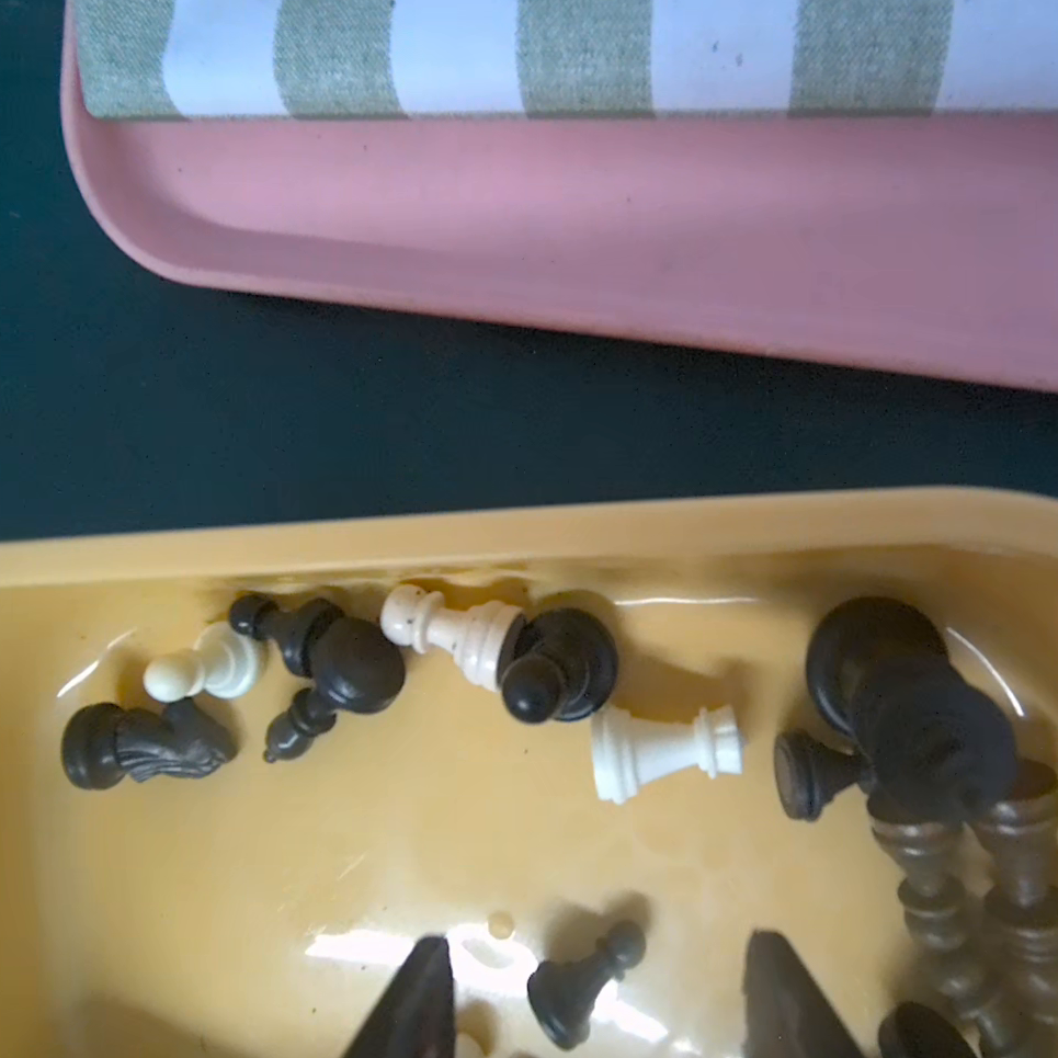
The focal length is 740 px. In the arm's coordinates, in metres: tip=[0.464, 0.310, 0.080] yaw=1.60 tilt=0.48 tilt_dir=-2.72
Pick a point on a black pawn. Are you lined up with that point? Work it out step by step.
Black pawn: pixel (580, 973)
Spot straight below the gripper: (637, 817)
Gap right in the image ≈ -0.010 m
Gap up in the image ≈ -0.028 m
Image right, in the arm's axes = (cos(yaw), sin(yaw)) = (cos(1.60), sin(1.60)) = (-0.029, 1.000)
Image up, in the arm's axes = (-sin(yaw), cos(yaw)) = (-1.000, -0.029)
Move = gap right × image right + gap up × image up = -0.010 × (-0.029, 1.000) + (-0.028) × (-1.000, -0.029) = (0.028, -0.009) m
Target = tip + move = (0.464, 0.310) + (0.028, -0.009) = (0.492, 0.301) m
Length of the move = √(0.028² + (-0.009)²) = 0.029 m
Lined up (within 0.02 m)? 0.029 ≥ 0.02, so no
